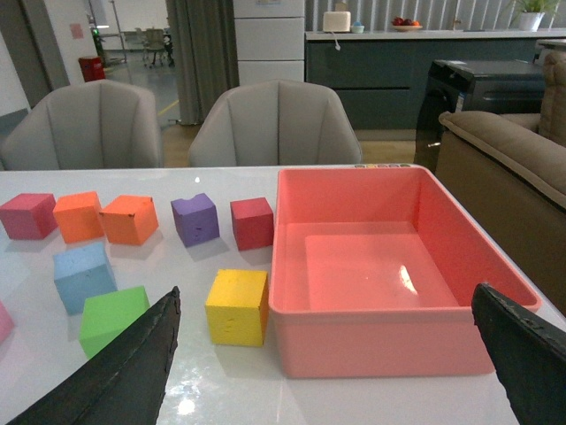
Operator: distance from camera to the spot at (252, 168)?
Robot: roughly 0.871 m
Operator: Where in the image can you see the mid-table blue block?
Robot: (84, 274)
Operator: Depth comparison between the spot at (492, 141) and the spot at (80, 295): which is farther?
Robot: the spot at (492, 141)
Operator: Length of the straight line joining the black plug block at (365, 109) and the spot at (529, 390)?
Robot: not in frame
